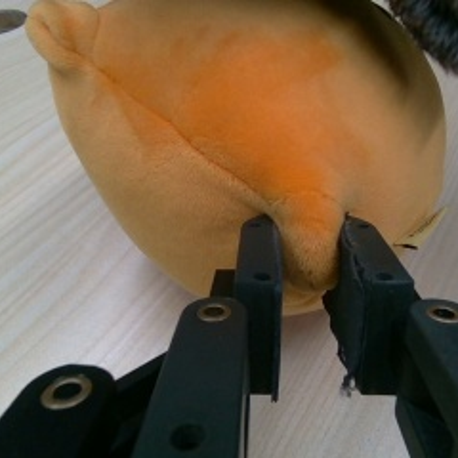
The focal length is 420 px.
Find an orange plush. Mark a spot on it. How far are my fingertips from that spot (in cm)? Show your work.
Where the fingertips would meet: at (304, 256), depth ≈ 11.4 cm
Orange plush: at (247, 134), depth ≈ 11.8 cm
Ahead = object depth - fingertip depth = 11.8 - 11.4 = 0.4 cm
Right of the fingertips ≈ -1.6 cm
Down from the fingertips ≈ -3.4 cm
Total distance = sqrt(ahead^2 + right^2 + down^2) = sqrt(0.4^2 + (-1.6)^2 + (-3.4)^2) = 3.8 cm
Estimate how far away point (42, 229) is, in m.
0.196
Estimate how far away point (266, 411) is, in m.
0.144
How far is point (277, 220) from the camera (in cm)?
9.9
